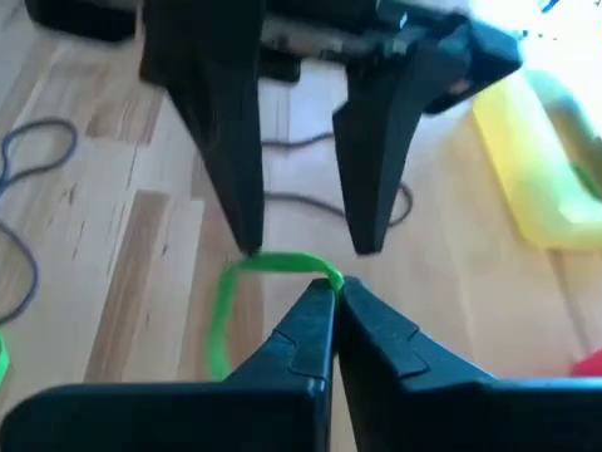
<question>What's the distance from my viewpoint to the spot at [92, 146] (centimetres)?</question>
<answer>27 cm</answer>
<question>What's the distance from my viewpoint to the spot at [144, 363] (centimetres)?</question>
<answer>21 cm</answer>
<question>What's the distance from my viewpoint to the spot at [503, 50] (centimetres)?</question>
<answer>16 cm</answer>
